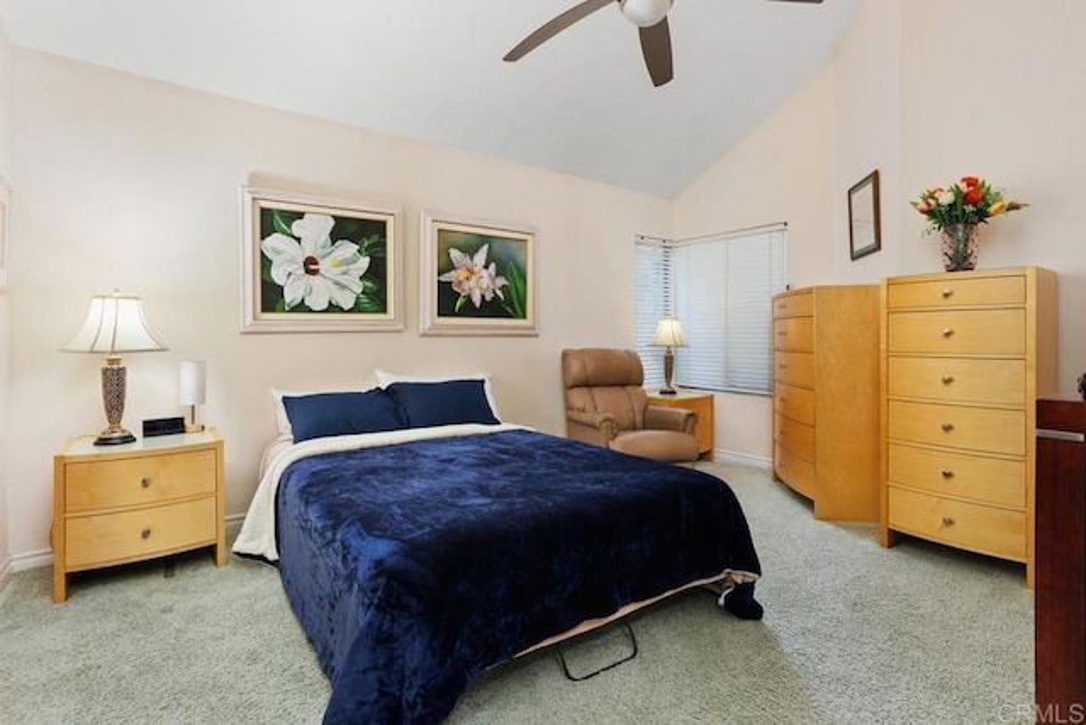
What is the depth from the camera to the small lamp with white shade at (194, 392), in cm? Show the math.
Opposite edges: (193, 360), (193, 432)
Actual size parallel to the image plane ≈ 38.7 cm
Size in pixels = 432 - 360 = 72 px
Focal length ≈ 540 px
Distance from the camera = focal length · actual size / size in pixels = 540 · 38.7 / 72 = 290.2 cm
